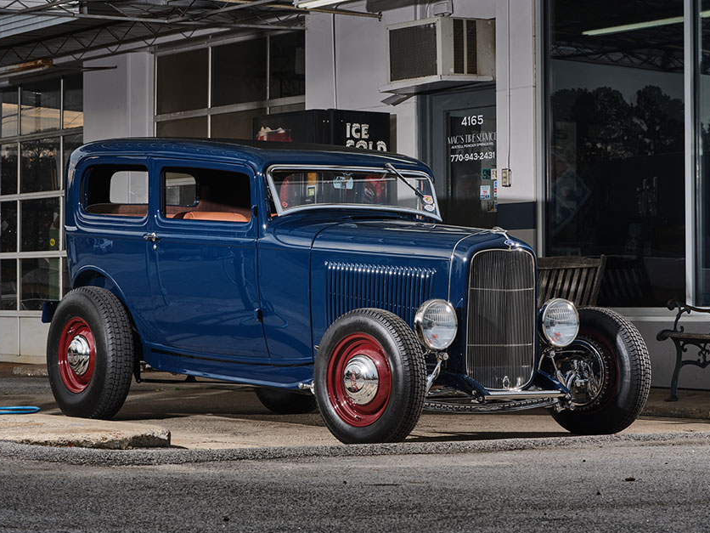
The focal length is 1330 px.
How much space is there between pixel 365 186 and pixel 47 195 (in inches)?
412

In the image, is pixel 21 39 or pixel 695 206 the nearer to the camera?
pixel 695 206

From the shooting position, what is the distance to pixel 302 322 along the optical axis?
866cm

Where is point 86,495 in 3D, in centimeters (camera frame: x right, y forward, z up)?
(-114, 564, -97)

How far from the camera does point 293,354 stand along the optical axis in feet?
28.6

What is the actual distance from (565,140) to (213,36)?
17.8ft

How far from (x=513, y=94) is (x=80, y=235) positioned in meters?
5.33

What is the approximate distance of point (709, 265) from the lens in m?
12.1

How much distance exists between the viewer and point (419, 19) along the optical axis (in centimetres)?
1397

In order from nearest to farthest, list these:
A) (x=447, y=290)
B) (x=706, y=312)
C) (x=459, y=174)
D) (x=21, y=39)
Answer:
(x=447, y=290)
(x=706, y=312)
(x=459, y=174)
(x=21, y=39)

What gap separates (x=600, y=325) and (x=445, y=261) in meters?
1.25

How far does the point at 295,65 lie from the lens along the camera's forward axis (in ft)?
51.8

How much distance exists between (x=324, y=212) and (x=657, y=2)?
4916 millimetres

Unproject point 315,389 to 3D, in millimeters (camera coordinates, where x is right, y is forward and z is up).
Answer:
(-239, 8058, -744)

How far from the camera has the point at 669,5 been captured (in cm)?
1235

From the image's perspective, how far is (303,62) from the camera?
15668 mm

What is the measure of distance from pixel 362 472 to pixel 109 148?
4435mm

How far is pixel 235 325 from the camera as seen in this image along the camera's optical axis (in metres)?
8.98

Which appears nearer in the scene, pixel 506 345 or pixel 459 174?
pixel 506 345

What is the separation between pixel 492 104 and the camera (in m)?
14.0

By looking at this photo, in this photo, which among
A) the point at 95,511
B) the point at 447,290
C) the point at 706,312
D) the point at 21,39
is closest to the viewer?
the point at 95,511

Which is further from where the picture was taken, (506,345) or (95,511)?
(506,345)

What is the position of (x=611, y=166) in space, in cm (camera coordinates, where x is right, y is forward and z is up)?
(248, 1287, 97)
